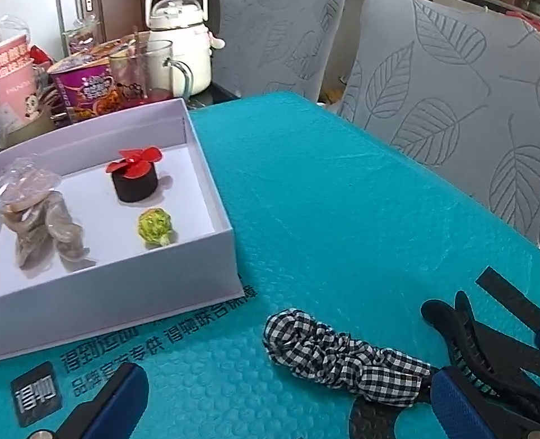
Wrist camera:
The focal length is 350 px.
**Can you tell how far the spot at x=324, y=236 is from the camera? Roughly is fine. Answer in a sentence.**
The photo places the spot at x=324, y=236 at a depth of 26 centimetres.

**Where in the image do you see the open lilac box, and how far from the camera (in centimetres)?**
x=86, y=278, 17 centimetres

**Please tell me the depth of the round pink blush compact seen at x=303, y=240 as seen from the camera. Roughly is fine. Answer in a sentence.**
This image doesn't seem to have a round pink blush compact in it.

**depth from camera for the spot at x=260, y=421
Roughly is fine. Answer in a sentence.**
The spot at x=260, y=421 is at a depth of 16 centimetres.

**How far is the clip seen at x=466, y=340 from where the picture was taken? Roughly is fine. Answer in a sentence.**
From where the picture was taken, the clip seen at x=466, y=340 is about 17 centimetres away.

